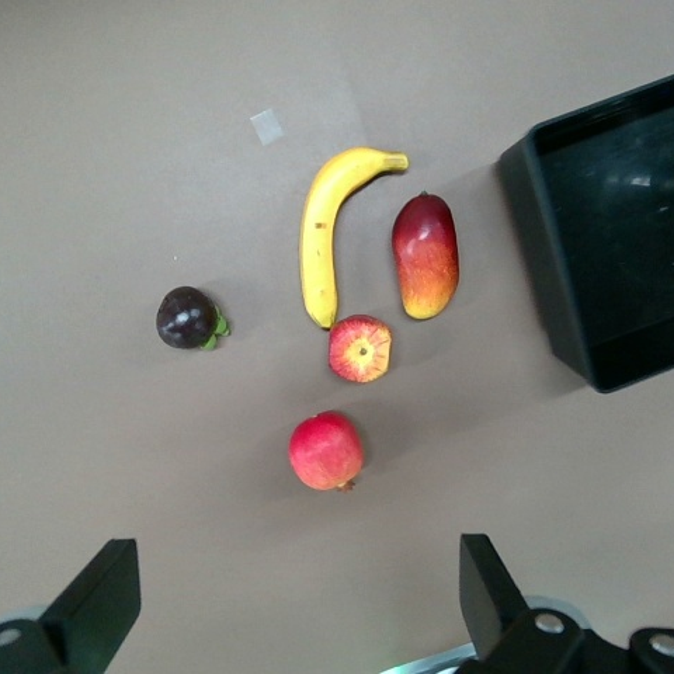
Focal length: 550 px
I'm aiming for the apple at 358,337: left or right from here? right
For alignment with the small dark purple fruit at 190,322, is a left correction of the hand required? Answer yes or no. yes
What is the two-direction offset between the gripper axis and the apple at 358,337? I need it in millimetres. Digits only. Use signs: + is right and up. 30, 36
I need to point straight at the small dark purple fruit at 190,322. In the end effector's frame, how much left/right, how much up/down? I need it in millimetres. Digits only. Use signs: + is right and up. -133, 50
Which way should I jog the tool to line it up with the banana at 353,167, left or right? right
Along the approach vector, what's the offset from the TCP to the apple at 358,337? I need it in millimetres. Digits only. 366
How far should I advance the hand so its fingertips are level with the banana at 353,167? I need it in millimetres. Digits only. 376
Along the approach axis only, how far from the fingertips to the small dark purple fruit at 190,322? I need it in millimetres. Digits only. 371
